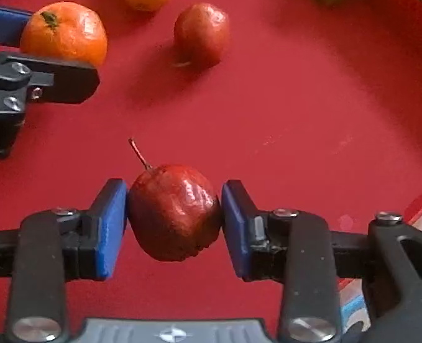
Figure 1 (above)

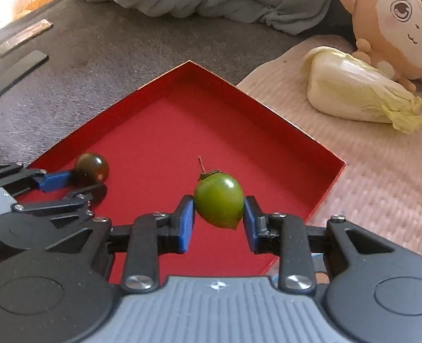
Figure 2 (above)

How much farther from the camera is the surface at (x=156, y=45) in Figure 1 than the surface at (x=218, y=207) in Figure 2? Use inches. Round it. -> 4 inches.
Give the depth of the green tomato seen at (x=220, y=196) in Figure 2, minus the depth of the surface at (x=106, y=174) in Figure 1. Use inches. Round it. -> -3 inches.
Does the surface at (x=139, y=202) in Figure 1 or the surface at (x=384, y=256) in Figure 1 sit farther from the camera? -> The surface at (x=139, y=202) in Figure 1.
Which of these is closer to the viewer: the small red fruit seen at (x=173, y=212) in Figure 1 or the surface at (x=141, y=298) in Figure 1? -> The small red fruit seen at (x=173, y=212) in Figure 1.
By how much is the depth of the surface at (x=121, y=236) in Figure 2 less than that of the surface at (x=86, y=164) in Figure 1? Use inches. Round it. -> 5 inches.
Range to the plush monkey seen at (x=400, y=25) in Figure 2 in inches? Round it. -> 11 inches.
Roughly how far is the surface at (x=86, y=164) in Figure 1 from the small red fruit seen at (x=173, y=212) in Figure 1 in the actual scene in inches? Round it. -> 4 inches.
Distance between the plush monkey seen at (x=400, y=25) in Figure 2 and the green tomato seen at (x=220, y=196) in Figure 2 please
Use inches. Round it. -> 15 inches.
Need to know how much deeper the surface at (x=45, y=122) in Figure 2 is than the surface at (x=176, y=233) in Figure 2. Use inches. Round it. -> 9 inches.
